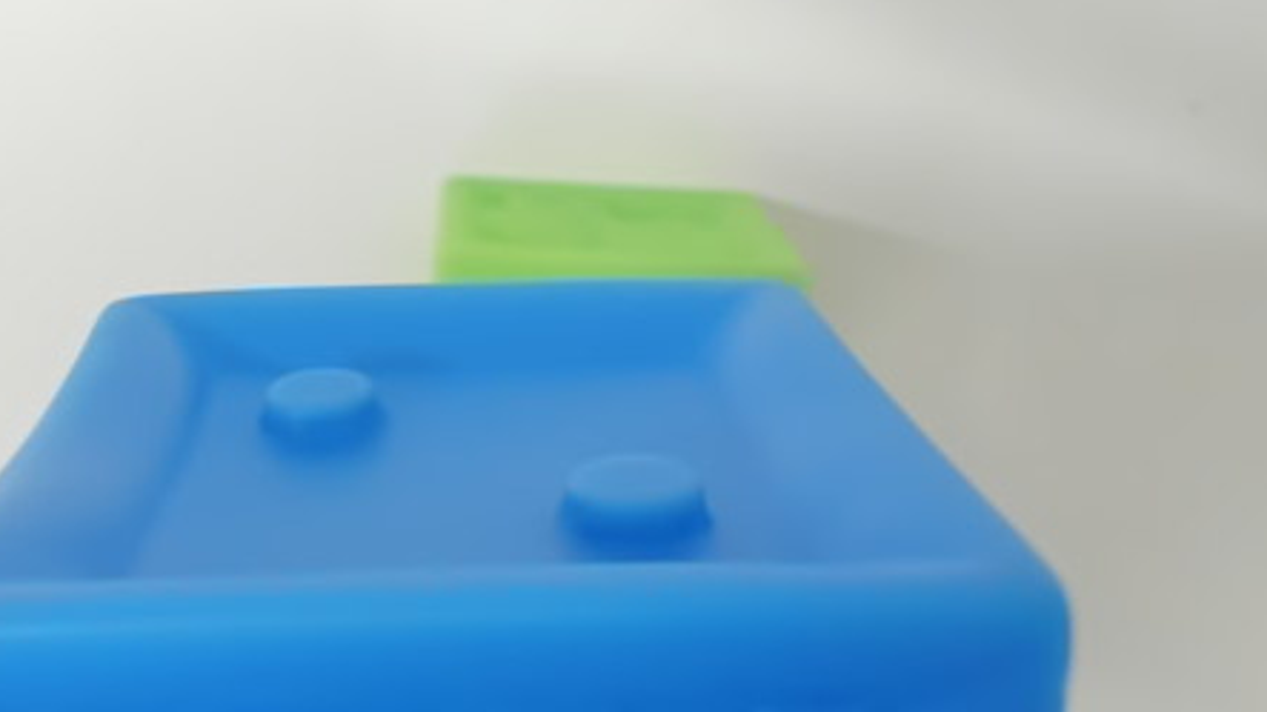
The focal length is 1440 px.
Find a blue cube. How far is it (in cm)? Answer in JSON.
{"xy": [416, 644], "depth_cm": 6.9}
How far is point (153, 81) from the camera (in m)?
0.25
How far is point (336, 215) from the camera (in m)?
0.26
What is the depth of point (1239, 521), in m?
0.27
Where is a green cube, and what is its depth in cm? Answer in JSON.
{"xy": [504, 230], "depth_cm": 22.2}
